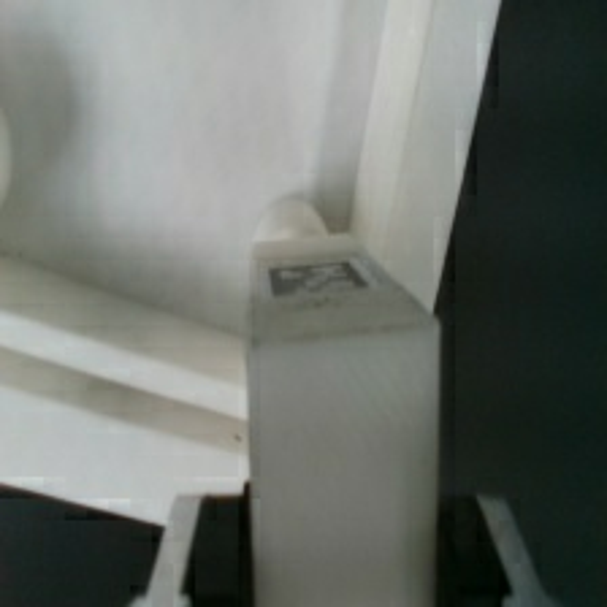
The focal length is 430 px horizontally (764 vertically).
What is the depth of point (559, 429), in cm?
19.7
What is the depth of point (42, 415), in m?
0.137
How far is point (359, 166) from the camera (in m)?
0.159
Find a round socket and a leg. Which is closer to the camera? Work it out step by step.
Round socket: pixel (294, 212), depth ≈ 15.4 cm
Leg: pixel (340, 407), depth ≈ 6.6 cm
Depths: 6.6 < 15.4
Answer: leg
